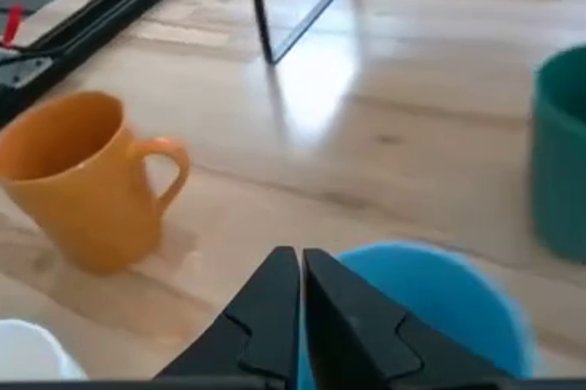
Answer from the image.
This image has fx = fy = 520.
Q1. Estimate the orange mug at <82, 183>'s real width, not how big it looks in the image.
[a] 37 mm [b] 78 mm [c] 165 mm
A1. [b]

Q2. How far would I have to move to get from the orange mug at <82, 183> to the light blue mug at <441, 312> in a straight line?
[a] 352 mm [b] 197 mm
A2. [b]

Q3. i need the depth for the light blue mug at <441, 312>
[a] 130 mm [b] 346 mm [c] 566 mm [d] 212 mm
A3. [d]

Q4. What's the real length of the orange mug at <82, 183>, longest dimension?
[a] 70 mm [b] 118 mm
A4. [b]

